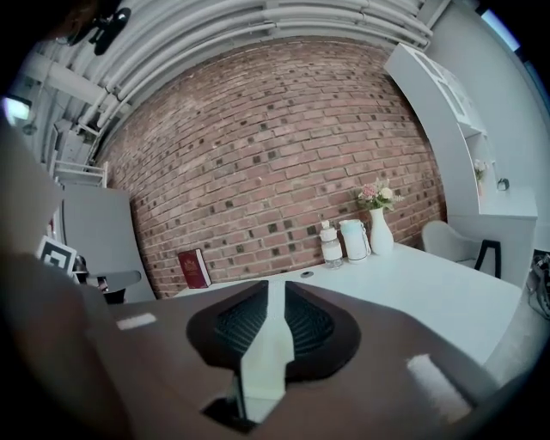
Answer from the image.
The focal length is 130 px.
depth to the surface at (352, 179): 57.0 centimetres
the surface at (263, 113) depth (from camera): 58.9 centimetres
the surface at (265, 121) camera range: 59.1 centimetres
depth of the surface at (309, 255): 60.6 centimetres
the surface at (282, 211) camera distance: 60.8 centimetres
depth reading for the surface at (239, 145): 60.9 centimetres
